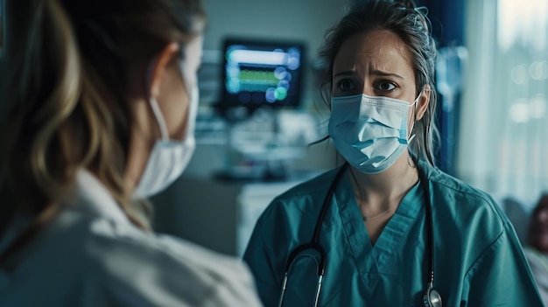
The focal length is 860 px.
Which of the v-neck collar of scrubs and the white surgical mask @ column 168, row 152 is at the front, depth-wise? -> The white surgical mask.
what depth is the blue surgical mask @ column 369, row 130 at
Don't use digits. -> One hundred thirty-eight centimetres.
